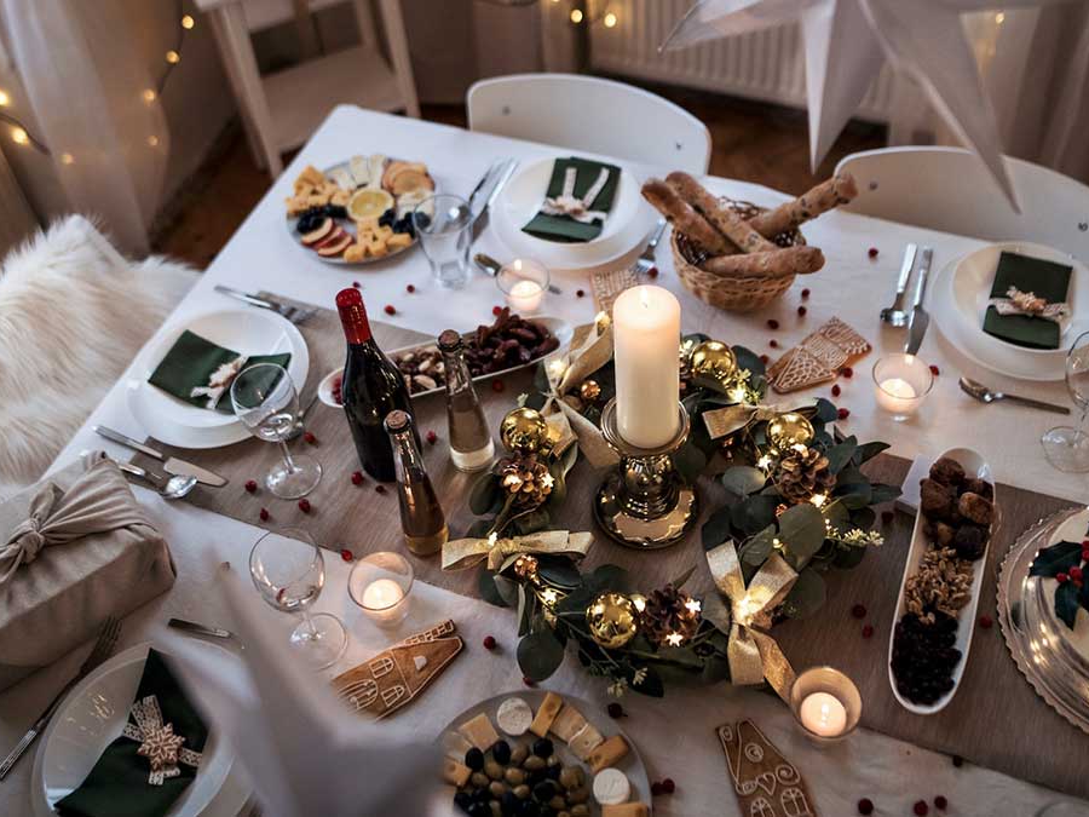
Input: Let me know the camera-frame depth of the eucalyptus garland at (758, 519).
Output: 1.548 m.
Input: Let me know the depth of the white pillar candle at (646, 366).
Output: 1.367 m.
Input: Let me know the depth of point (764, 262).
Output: 1.767 m.
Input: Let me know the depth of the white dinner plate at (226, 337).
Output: 1.834 m.
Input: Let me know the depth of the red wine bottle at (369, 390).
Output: 1.624 m.
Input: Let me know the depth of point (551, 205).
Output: 2.012 m.
